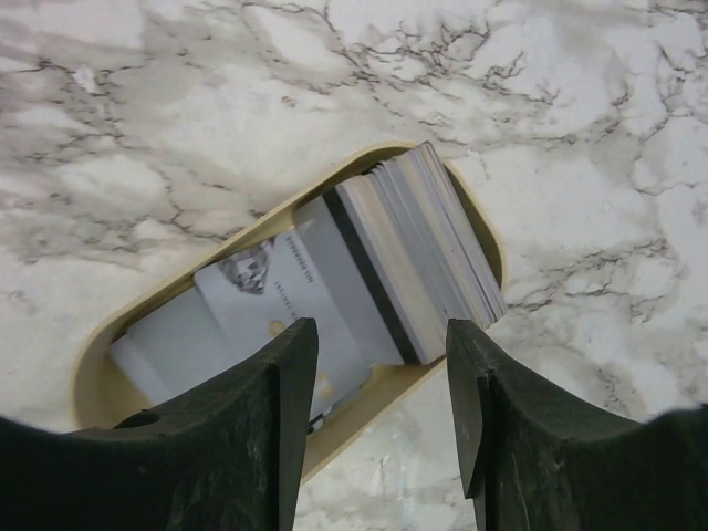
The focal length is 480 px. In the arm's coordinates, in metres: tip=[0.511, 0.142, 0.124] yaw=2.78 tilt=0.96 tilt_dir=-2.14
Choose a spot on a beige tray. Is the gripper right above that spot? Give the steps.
Beige tray: pixel (106, 397)
Spot straight below the gripper: (334, 316)
Offset right in the image ≈ -0.099 m
Offset up in the image ≈ -0.033 m
Image right, in the arm's axes = (cos(yaw), sin(yaw)) = (cos(2.78), sin(2.78)) = (-0.935, 0.354)
Image up, in the arm's axes = (-sin(yaw), cos(yaw)) = (-0.354, -0.935)
Move = offset right × image right + offset up × image up = -0.099 × (-0.935, 0.354) + (-0.033) × (-0.354, -0.935) = (0.104, -0.004) m
Target = tip + move = (0.511, 0.142) + (0.104, -0.004) = (0.615, 0.138) m
Length of the move = √(0.104² + (-0.004)²) = 0.104 m
Lined up (within 0.02 m)? 0.104 ≥ 0.02, so no
